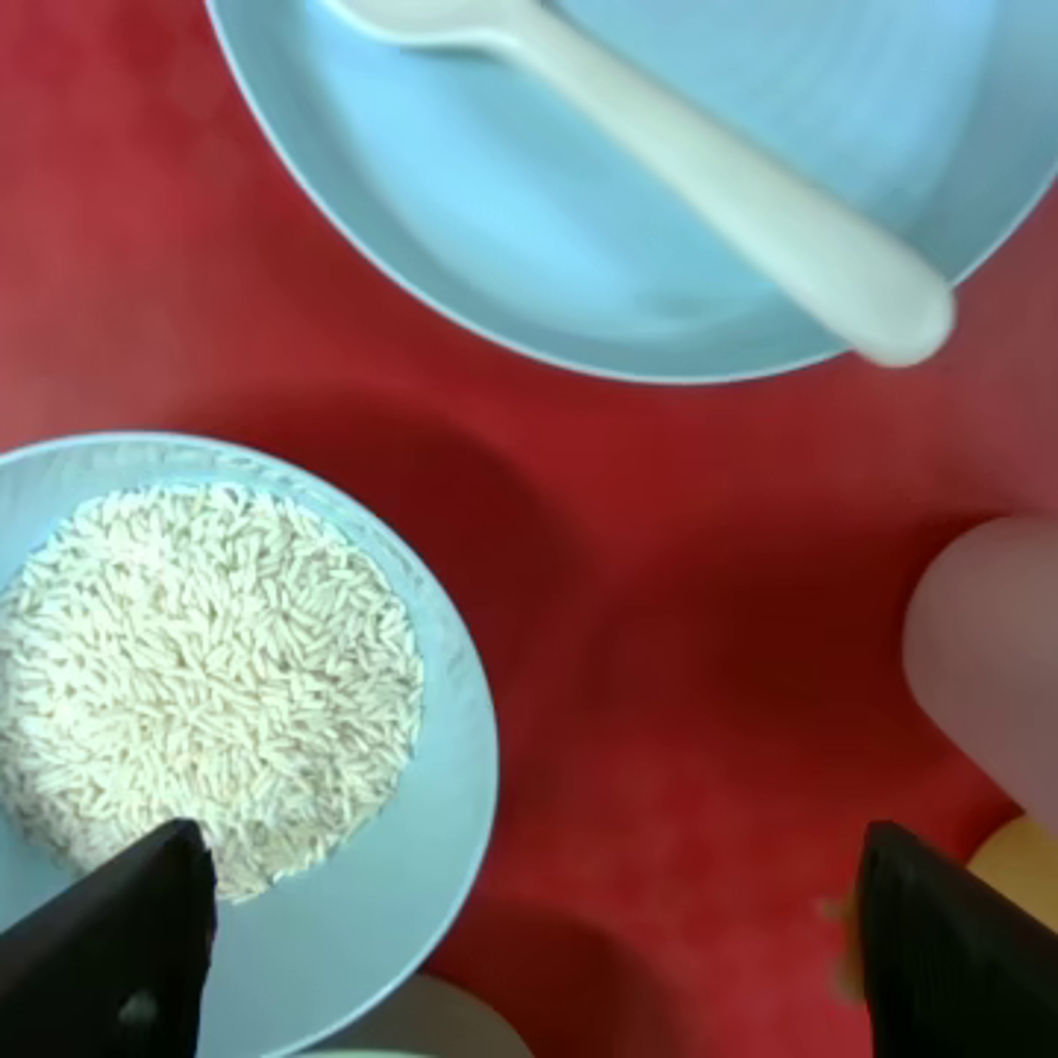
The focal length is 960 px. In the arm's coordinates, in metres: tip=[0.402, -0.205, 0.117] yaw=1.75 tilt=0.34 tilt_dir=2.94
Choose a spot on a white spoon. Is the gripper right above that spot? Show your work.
White spoon: at (839, 263)
Going straight down, the gripper lands at: (467, 606)
Offset right in the picture: about 0.070 m
Offset up in the picture: about 0.073 m
Picture right, in the arm's axes = (cos(yaw), sin(yaw)) = (cos(1.75), sin(1.75)) = (-0.178, 0.984)
Picture up, in the arm's axes = (-sin(yaw), cos(yaw)) = (-0.984, -0.178)
Move = offset right * picture right + offset up * picture up = 0.070 * (-0.178, 0.984) + 0.073 * (-0.984, -0.178) = (-0.084, 0.056) m
Goal = tip + move = (0.402, -0.205) + (-0.084, 0.056) = (0.318, -0.149) m
Distance to move = sqrt((-0.084)^2 + 0.056^2) = 0.101 m
Lined up (within 0.02 m)? 0.101 >= 0.02, so no
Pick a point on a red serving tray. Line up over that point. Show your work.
Red serving tray: at (33, 260)
Going straight down, the gripper lands at: (467, 606)
Offset right in the picture: about -0.086 m
Offset up in the picture: about 0.074 m
Picture right, in the arm's axes = (cos(yaw), sin(yaw)) = (cos(1.75), sin(1.75)) = (-0.178, 0.984)
Picture up, in the arm's axes = (-sin(yaw), cos(yaw)) = (-0.984, -0.178)
Move = offset right * picture right + offset up * picture up = -0.086 * (-0.178, 0.984) + 0.074 * (-0.984, -0.178) = (-0.058, -0.098) m
Goal = tip + move = (0.402, -0.205) + (-0.058, -0.098) = (0.344, -0.303) m
Distance to move = sqrt((-0.058)^2 + (-0.098)^2) = 0.114 m
Already lined up (within 0.02 m)? 0.114 >= 0.02, so no
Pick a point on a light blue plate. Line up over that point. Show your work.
Light blue plate: at (915, 98)
Going straight down, the gripper lands at: (467, 606)
Offset right in the picture: about 0.096 m
Offset up in the picture: about 0.112 m
Picture right, in the arm's axes = (cos(yaw), sin(yaw)) = (cos(1.75), sin(1.75)) = (-0.178, 0.984)
Picture up, in the arm's axes = (-sin(yaw), cos(yaw)) = (-0.984, -0.178)
Move = offset right * picture right + offset up * picture up = 0.096 * (-0.178, 0.984) + 0.112 * (-0.984, -0.178) = (-0.127, 0.075) m
Goal = tip + move = (0.402, -0.205) + (-0.127, 0.075) = (0.275, -0.130) m
Distance to move = sqrt((-0.127)^2 + 0.075^2) = 0.147 m
Already lined up (within 0.02 m)? 0.147 >= 0.02, so no
